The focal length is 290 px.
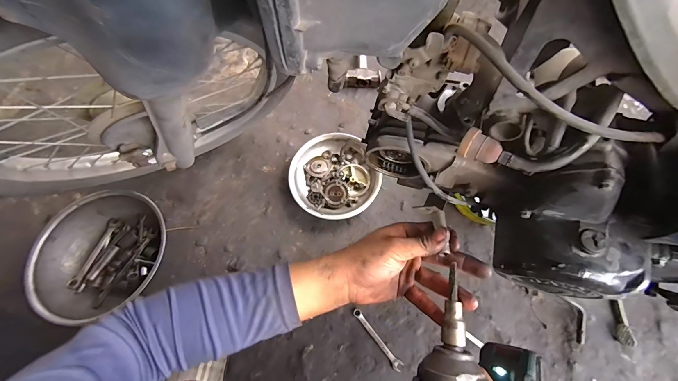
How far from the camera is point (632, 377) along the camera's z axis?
21.79 inches

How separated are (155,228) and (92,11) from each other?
58.9 centimetres

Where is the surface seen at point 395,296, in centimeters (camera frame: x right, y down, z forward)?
(6.3, 11.8, 32.2)

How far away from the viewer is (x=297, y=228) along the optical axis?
2.209ft

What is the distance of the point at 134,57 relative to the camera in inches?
7.45

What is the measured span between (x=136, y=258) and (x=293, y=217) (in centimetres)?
34.3

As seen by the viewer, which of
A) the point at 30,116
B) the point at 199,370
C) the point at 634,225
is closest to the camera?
the point at 634,225

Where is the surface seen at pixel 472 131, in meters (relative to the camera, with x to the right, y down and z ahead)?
(0.120, -0.053, 0.262)

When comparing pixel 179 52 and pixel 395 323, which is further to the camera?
pixel 395 323

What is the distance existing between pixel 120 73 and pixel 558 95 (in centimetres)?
33.5

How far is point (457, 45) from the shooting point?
0.243m

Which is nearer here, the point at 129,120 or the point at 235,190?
the point at 129,120

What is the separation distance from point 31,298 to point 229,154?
0.455 metres

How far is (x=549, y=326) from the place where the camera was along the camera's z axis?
0.589m

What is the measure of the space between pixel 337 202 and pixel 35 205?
2.365 ft

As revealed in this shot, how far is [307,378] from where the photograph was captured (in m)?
0.573

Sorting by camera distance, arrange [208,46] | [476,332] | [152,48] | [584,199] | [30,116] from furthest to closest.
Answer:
[476,332]
[30,116]
[584,199]
[208,46]
[152,48]

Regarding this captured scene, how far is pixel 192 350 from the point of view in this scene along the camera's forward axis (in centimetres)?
28.9

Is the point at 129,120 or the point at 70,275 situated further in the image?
the point at 70,275

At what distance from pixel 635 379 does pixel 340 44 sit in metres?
0.816

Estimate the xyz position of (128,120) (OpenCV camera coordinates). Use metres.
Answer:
(-0.294, -0.098, 0.404)

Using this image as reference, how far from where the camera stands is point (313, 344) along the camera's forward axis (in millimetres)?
595

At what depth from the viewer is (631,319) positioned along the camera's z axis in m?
0.579
